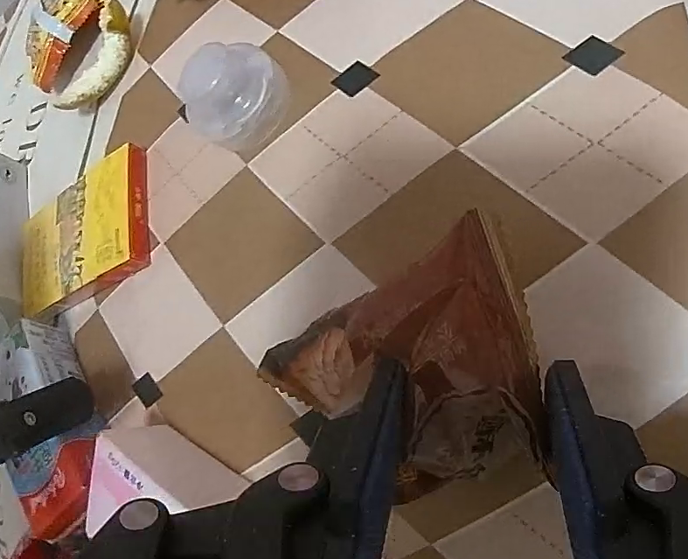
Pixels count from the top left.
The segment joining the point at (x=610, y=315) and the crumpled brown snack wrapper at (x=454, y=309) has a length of 4.5 centimetres.
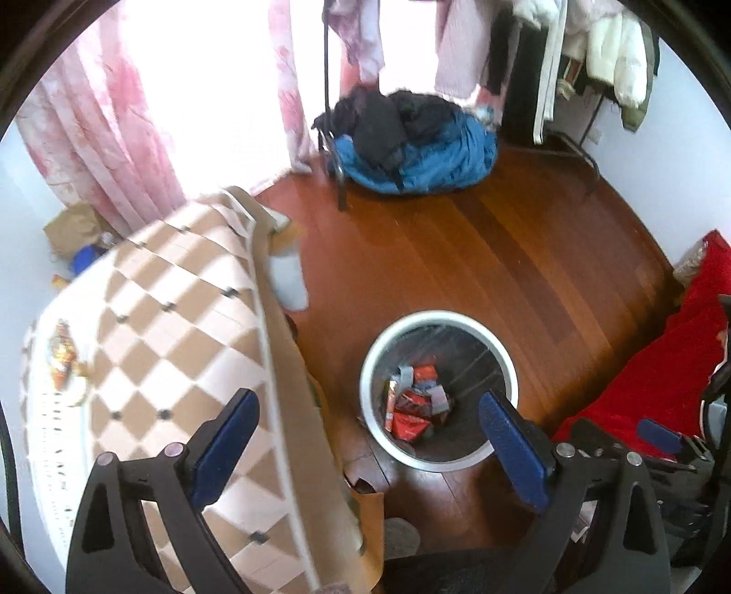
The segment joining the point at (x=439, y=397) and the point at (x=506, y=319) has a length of 34.7 centimetres.
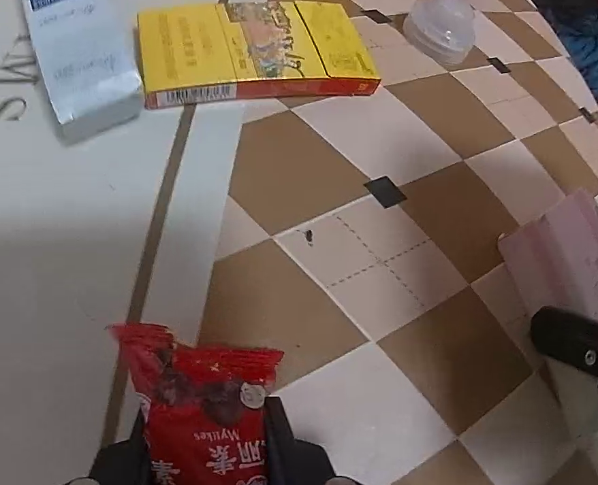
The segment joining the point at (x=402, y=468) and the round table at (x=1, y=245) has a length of 16.9 centimetres.
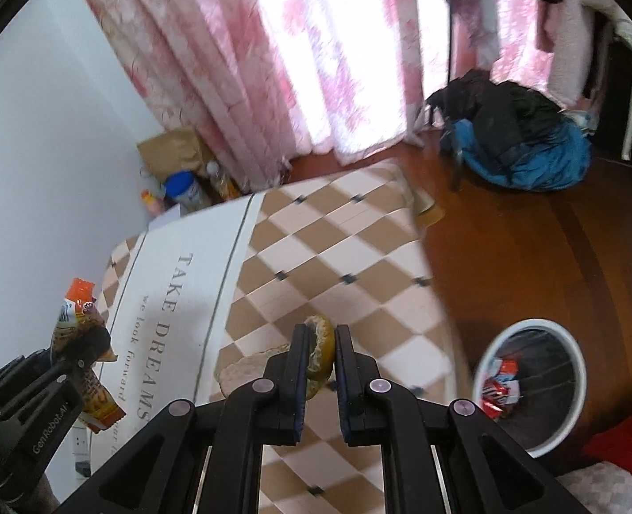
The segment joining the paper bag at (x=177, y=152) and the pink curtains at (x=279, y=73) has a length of 51.0 centimetres.
